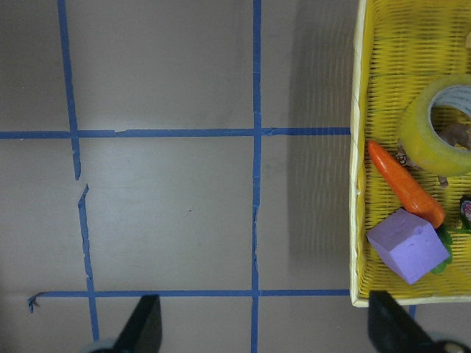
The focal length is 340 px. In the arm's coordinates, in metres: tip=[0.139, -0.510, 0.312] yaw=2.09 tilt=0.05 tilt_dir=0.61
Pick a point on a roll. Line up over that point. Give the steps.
Roll: pixel (437, 157)
Where the gripper would land: (246, 184)
Error right in the picture ~ 0.207 m
Error up in the picture ~ 0.042 m
Picture right, in the arm's axes = (cos(yaw), sin(yaw)) = (cos(2.09), sin(2.09)) = (-0.496, 0.868)
Picture up, in the arm's axes = (-sin(yaw), cos(yaw)) = (-0.868, -0.496)
Move = error right * picture right + error up * picture up = 0.207 * (-0.496, 0.868) + 0.042 * (-0.868, -0.496) = (-0.139, 0.159) m
Goal = tip + move = (0.139, -0.510) + (-0.139, 0.159) = (0.000, -0.351) m
Length of the move = sqrt((-0.139)**2 + 0.159**2) = 0.211 m
Already lined up (within 0.02 m)? 0.211 >= 0.02, so no
